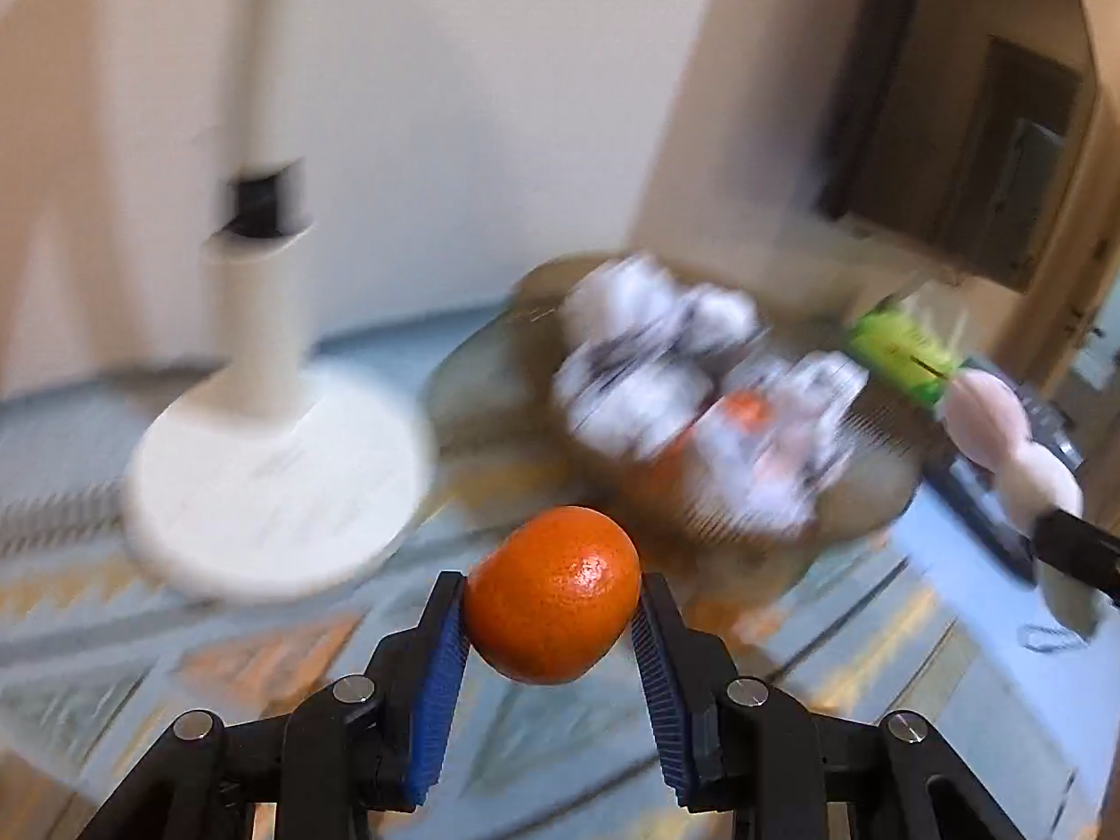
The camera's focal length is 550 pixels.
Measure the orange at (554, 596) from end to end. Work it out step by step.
True span: about 3.9 cm
Opposite edges: (485, 660), (624, 533)
Span in pixels = sqrt((624 - 485)^2 + (660 - 533)^2) = 188 px
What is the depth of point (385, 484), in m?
0.260
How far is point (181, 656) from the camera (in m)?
0.181
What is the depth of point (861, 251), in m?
0.550
